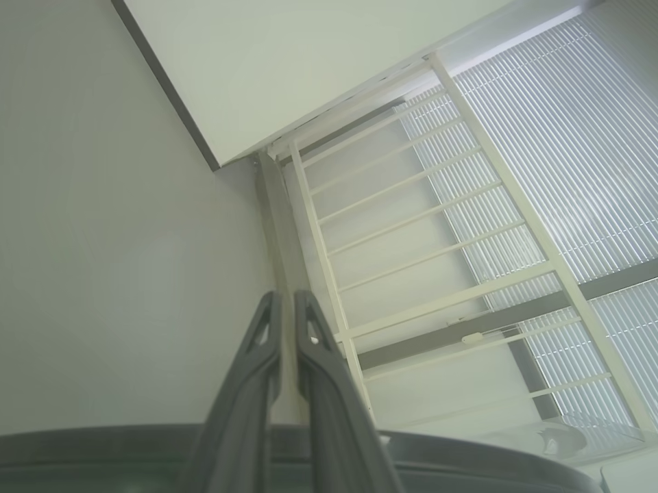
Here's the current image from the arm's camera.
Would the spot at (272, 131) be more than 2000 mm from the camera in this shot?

no

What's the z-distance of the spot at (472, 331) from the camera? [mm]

1186

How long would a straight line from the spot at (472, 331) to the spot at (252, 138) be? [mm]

1018

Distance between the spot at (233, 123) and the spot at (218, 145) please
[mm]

99

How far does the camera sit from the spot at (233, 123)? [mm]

1120

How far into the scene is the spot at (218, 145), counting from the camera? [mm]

1157

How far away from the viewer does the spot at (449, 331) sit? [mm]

1198

